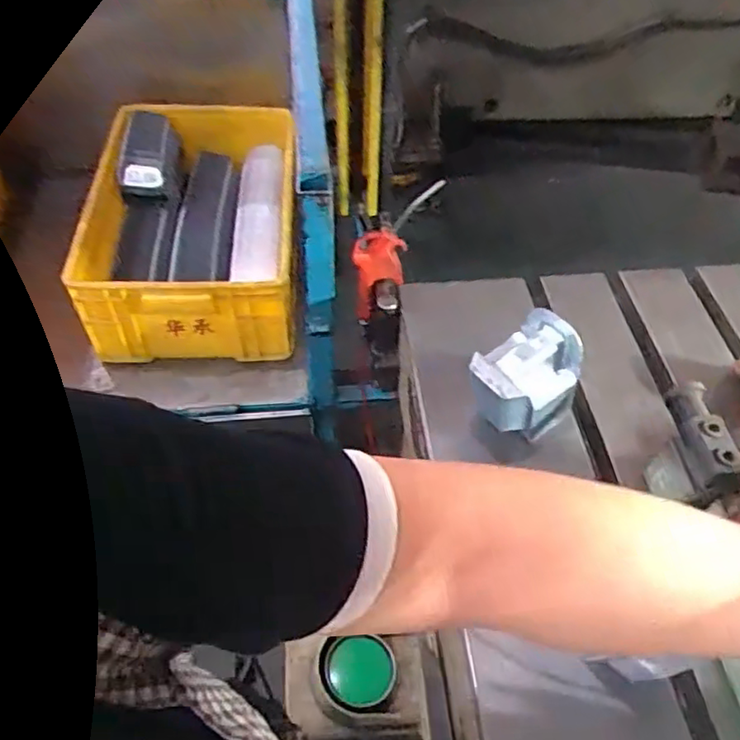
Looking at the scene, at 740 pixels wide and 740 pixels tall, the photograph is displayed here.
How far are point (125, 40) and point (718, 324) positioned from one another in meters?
1.126

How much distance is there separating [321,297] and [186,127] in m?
0.542

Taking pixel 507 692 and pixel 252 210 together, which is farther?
pixel 252 210

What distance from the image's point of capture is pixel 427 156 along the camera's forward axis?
2081 mm

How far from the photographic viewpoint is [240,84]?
1.214m

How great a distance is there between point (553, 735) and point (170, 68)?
1.248m

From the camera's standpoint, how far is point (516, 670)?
0.541 metres

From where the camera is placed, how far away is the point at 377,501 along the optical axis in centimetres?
27.1

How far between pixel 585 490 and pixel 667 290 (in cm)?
59.3

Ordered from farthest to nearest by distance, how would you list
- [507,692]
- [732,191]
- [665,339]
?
[732,191] → [665,339] → [507,692]

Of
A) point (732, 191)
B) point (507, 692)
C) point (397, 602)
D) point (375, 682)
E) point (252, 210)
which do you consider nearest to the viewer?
point (397, 602)

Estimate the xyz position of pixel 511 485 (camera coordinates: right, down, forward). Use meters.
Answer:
(0.066, 0.054, 0.302)

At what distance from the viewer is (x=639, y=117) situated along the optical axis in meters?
2.122

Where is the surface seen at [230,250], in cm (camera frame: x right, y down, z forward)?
(-25.3, -21.6, 117.4)

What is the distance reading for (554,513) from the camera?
29.2 cm

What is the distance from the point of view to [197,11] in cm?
110.0

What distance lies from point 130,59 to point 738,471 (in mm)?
1258

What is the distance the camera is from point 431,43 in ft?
6.302

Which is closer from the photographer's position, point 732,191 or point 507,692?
point 507,692

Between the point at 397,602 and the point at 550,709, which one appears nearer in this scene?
the point at 397,602

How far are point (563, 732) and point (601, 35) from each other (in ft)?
6.419

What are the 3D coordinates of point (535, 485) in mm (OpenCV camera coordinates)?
(78, 54, 303)

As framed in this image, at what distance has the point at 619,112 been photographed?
2.107 metres
